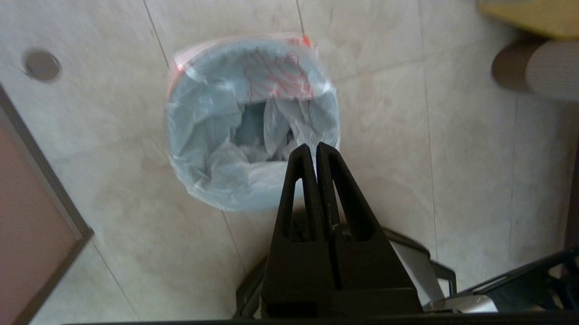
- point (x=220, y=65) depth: 16.0 in
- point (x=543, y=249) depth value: 42.9 in
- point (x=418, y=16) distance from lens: 27.8 in
